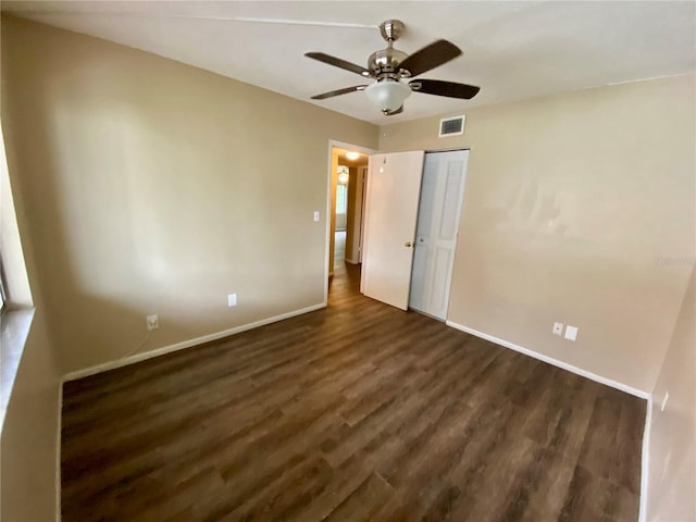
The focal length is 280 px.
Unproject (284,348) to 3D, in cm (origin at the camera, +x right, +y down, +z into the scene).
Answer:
(-60, 83, 270)

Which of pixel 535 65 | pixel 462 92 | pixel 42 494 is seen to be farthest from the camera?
pixel 535 65

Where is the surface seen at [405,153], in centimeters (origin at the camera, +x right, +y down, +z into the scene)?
(70, -130, 346)

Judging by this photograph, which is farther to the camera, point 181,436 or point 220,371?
point 220,371

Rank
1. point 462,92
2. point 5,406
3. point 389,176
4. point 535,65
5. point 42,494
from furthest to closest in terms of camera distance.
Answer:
point 389,176 → point 535,65 → point 462,92 → point 42,494 → point 5,406

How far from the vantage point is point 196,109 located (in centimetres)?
233

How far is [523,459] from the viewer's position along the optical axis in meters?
1.66

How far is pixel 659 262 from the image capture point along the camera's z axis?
6.88 ft

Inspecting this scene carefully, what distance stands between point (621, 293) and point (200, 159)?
11.8ft

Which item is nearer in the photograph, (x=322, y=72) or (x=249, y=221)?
(x=322, y=72)

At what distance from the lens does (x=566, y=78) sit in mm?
2145

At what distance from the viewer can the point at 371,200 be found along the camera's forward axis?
395 cm

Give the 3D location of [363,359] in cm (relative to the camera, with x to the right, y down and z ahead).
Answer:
(14, 90, 259)

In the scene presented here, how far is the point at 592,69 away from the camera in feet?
6.45

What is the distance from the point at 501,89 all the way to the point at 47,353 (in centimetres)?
378

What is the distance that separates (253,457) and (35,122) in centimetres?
241

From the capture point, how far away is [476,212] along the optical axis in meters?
3.01

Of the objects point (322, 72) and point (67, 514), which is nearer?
point (67, 514)

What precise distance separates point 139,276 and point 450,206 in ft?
10.2

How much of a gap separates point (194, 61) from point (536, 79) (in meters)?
2.65

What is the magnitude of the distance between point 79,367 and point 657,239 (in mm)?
4394

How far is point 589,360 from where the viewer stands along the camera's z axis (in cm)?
246

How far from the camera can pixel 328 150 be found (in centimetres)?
331
